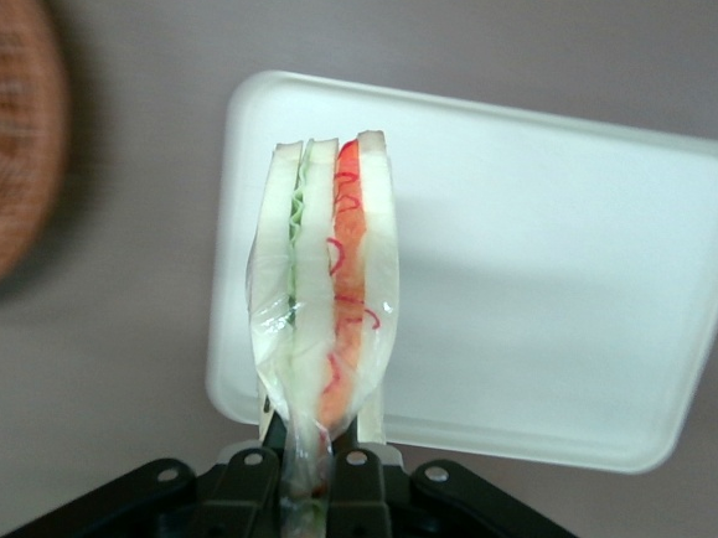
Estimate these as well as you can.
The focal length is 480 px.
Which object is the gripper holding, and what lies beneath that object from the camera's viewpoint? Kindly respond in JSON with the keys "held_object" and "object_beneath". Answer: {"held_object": "wrapped sandwich", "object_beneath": "white tray"}
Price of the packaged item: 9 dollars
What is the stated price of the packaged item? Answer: 9 dollars
I'd like the distance from the camera to the sandwich near 325,317. Answer in centimetres. Roughly is fine. Answer in a sentence. Answer: The camera's distance to the sandwich near 325,317 comes out to 14 cm.
What's the distance from my viewpoint to pixel 327,98? Answer in centimetres. Roughly is fine. Answer in a sentence. Answer: The camera's distance to pixel 327,98 comes out to 33 cm.
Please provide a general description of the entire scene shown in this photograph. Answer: A black gripper holds a wrapped sandwich made of white bread with green and orange-red fillings. Behind it, a white rectangular tray with rounded corners rests on a grey surface. Part of a brown, round, woven-looking object is visible at the upper left edge.
